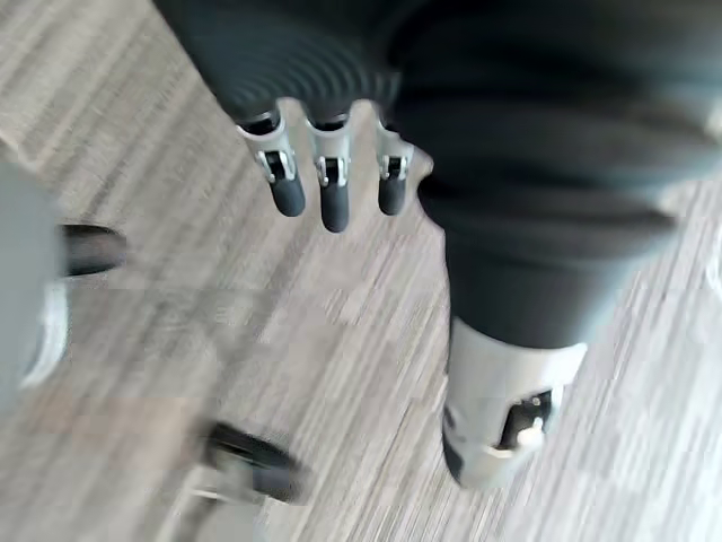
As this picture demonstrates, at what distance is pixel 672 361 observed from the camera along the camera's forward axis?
1.185m

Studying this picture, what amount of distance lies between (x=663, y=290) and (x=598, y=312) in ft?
4.633

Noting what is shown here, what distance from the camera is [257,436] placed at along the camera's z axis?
1.903 ft

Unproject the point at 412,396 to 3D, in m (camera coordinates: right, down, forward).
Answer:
(0.088, 0.244, 0.708)

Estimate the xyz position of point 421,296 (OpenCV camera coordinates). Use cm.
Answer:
(10.6, 3.5, 70.8)

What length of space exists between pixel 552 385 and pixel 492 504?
91.2 centimetres

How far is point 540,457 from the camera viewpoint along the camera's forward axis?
0.861m

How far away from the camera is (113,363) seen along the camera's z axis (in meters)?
0.513

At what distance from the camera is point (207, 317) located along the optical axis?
0.555 metres

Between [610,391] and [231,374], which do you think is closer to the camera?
[231,374]

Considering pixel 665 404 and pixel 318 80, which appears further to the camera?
pixel 665 404

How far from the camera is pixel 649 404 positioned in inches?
44.02

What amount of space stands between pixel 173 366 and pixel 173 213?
0.784 ft

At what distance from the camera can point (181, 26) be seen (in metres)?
0.067

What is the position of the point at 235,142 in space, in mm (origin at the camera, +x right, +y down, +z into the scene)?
(-220, -222, 558)

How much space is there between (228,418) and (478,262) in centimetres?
60.7

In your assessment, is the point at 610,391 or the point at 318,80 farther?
the point at 610,391

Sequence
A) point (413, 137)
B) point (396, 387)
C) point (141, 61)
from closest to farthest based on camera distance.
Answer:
point (413, 137) < point (141, 61) < point (396, 387)

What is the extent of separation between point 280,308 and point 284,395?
0.154m

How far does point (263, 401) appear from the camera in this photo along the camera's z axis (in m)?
0.588

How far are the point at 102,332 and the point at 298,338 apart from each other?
0.942ft

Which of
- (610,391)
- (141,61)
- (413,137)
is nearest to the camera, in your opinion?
(413,137)

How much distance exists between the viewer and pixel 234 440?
0.565 m
